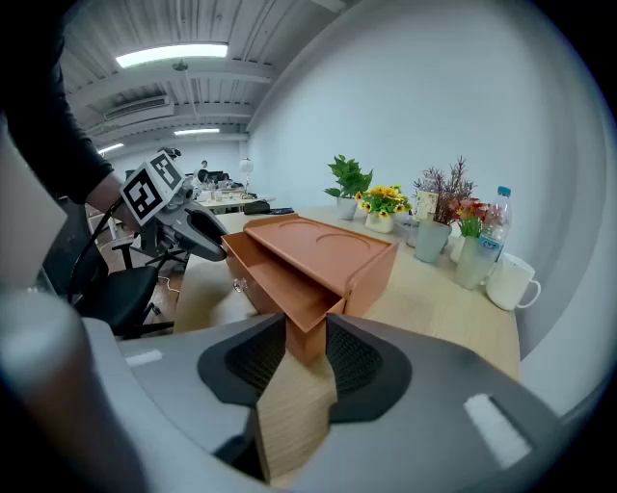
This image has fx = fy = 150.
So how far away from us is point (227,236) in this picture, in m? 0.25 m from the camera.
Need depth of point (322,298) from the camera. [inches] Close to 8 in.
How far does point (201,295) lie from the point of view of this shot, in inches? I'd estimate 8 in.
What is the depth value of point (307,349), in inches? I'd say 5 in.
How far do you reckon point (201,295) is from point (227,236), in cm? That's roughly 11 cm.
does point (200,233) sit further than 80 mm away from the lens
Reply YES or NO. YES
